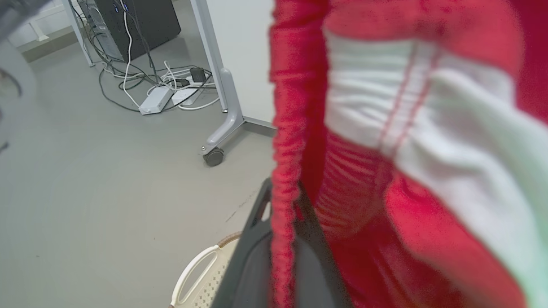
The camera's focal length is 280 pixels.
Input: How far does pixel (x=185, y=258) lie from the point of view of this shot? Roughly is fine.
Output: roughly 64 centimeters
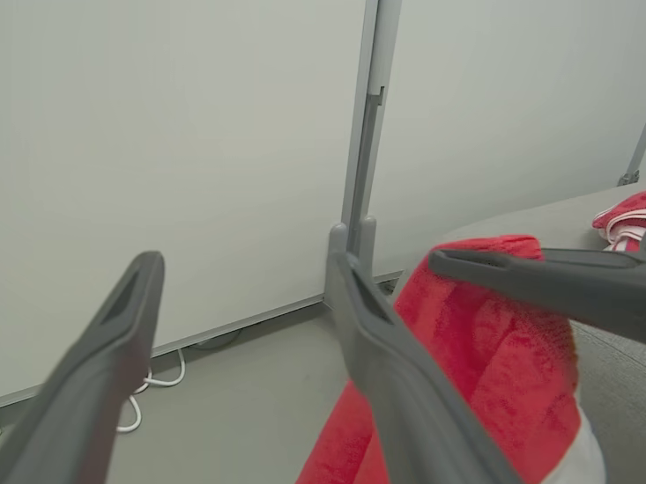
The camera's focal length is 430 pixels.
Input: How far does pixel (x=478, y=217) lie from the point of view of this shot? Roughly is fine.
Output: roughly 112 centimeters
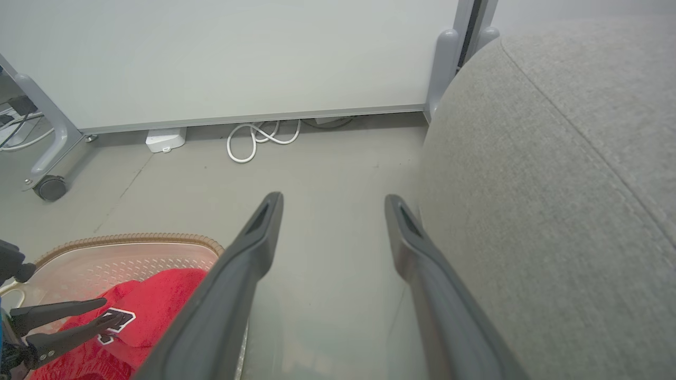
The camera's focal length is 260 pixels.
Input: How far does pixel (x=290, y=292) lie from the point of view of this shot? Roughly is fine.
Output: roughly 42 centimeters
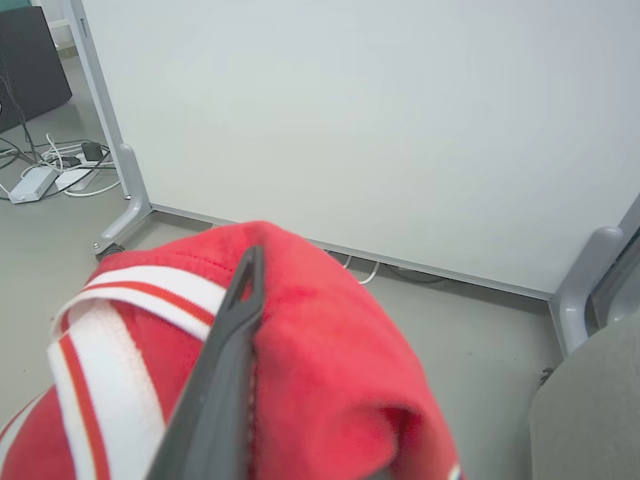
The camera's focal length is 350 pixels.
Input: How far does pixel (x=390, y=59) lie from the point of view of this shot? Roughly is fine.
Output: roughly 52 centimeters
